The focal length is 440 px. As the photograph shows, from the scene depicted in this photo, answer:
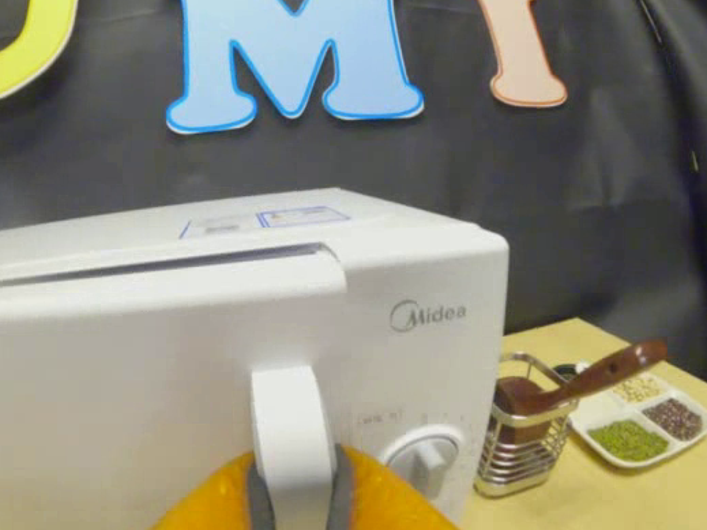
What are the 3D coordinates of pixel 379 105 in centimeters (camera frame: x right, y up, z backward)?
(4.2, 25.8, -58.6)

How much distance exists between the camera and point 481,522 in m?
0.298

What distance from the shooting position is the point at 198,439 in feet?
0.522

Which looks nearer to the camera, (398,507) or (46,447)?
(398,507)

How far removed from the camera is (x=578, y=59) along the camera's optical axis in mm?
681

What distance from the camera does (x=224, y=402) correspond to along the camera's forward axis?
0.525 ft

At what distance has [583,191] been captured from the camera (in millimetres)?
694

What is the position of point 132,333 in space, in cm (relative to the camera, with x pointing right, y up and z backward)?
(-8.1, -2.9, -14.4)

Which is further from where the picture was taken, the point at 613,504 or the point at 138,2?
the point at 138,2

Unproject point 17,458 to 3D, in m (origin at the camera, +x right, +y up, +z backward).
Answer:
(-0.152, -0.104, -0.138)

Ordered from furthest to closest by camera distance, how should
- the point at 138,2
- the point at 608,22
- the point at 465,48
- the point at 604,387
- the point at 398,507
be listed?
the point at 608,22, the point at 465,48, the point at 138,2, the point at 604,387, the point at 398,507

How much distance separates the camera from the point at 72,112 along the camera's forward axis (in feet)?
1.486

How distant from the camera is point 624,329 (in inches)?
27.82

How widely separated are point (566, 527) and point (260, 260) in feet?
1.163

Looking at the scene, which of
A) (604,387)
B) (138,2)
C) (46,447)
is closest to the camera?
(46,447)

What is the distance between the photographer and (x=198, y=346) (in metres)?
0.153

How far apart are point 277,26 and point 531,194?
1.605ft

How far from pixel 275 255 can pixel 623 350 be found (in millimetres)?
218

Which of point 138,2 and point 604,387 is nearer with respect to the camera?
point 604,387

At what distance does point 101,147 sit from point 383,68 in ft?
1.366

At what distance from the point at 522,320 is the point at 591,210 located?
0.858 ft

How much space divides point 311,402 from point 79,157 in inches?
20.30

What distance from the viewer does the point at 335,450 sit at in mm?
143
